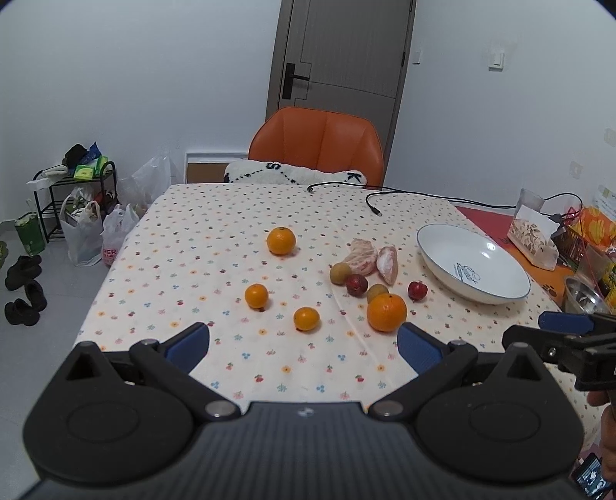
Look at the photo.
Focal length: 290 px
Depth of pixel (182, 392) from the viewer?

approximately 6 cm

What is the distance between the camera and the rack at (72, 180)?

approximately 130 cm

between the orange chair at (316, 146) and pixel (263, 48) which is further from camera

pixel (263, 48)

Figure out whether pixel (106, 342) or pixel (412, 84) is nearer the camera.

pixel (106, 342)

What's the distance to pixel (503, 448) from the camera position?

approximately 4 cm

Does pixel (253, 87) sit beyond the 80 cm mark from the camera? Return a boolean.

true

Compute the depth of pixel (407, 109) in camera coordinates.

approximately 162 cm

